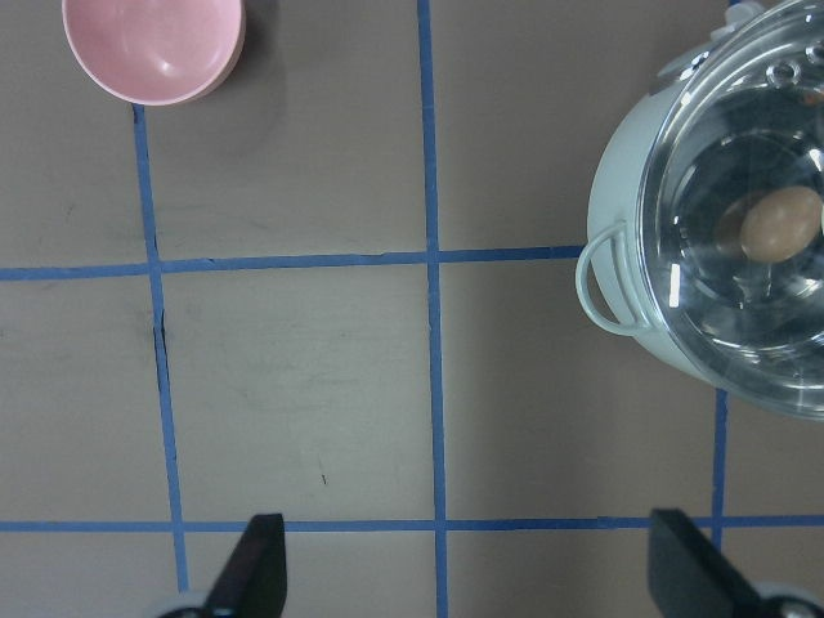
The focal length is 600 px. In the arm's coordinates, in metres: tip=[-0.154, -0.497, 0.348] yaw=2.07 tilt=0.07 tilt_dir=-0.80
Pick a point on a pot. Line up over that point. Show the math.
Pot: pixel (704, 250)
Spot straight below the gripper: (456, 327)
Gap right in the picture ≈ 0.184 m
Gap up in the picture ≈ 0.065 m
Picture right, in the arm's axes = (cos(yaw), sin(yaw)) = (cos(2.07), sin(2.07)) = (-0.479, 0.878)
Picture up, in the arm's axes = (-sin(yaw), cos(yaw)) = (-0.878, -0.479)
Move = gap right · picture right + gap up · picture up = 0.184 · (-0.479, 0.878) + 0.065 · (-0.878, -0.479) = (-0.145, 0.130) m
Target = tip + move = (-0.154, -0.497) + (-0.145, 0.130) = (-0.299, -0.367) m
Length of the move = √((-0.145)² + 0.130²) = 0.195 m
Lined up before moving (within 0.02 m)? 0.195 ≥ 0.02, so no
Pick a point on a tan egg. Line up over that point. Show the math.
Tan egg: pixel (782, 224)
Spot straight below the gripper: (456, 327)
Gap right in the picture ≈ 0.232 m
Gap up in the picture ≈ 0.083 m
Picture right, in the arm's axes = (cos(yaw), sin(yaw)) = (cos(2.07), sin(2.07)) = (-0.479, 0.878)
Picture up, in the arm's axes = (-sin(yaw), cos(yaw)) = (-0.878, -0.479)
Move = gap right · picture right + gap up · picture up = 0.232 · (-0.479, 0.878) + 0.083 · (-0.878, -0.479) = (-0.184, 0.164) m
Target = tip + move = (-0.154, -0.497) + (-0.184, 0.164) = (-0.338, -0.333) m
Length of the move = √((-0.184)² + 0.164²) = 0.246 m
Lined up before moving (within 0.02 m)? 0.246 ≥ 0.02, so no
